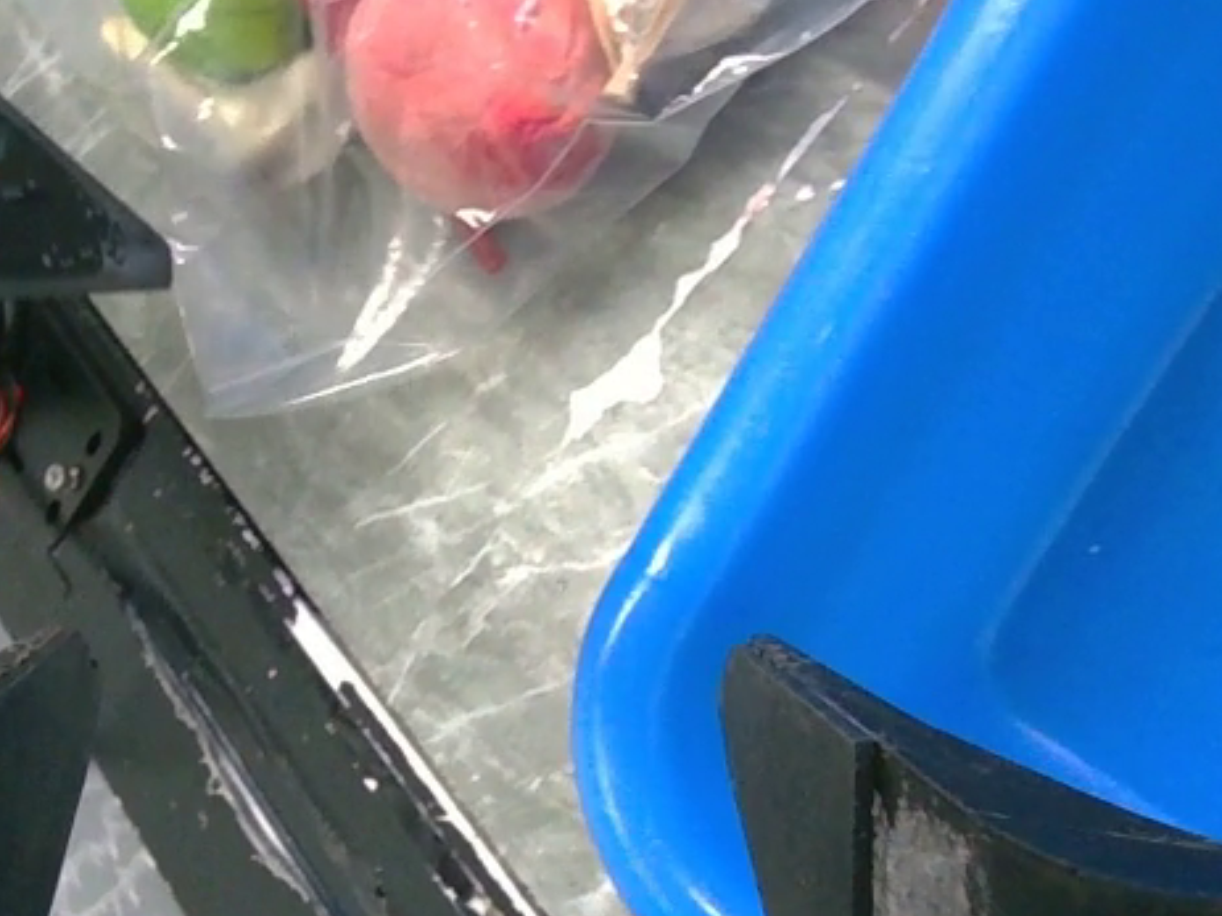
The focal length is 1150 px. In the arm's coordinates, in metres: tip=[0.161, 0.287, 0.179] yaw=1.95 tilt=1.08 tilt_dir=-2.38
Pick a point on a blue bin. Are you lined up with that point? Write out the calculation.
Blue bin: at (1109, 479)
Spot straight below the gripper: (573, 648)
Gap right in the image ≈ 0.066 m
Gap up in the image ≈ 0.035 m
Image right, in the arm's axes = (cos(yaw), sin(yaw)) = (cos(1.95), sin(1.95)) = (-0.370, 0.929)
Image up, in the arm's axes = (-sin(yaw), cos(yaw)) = (-0.929, -0.370)
Move = gap right × image right + gap up × image up = 0.066 × (-0.370, 0.929) + 0.035 × (-0.929, -0.370) = (-0.057, 0.048) m
Goal = tip + move = (0.161, 0.287) + (-0.057, 0.048) = (0.104, 0.335) m
Length of the move = √((-0.057)² + 0.048²) = 0.075 m
Lined up (within 0.02 m)? 0.075 ≥ 0.02, so no
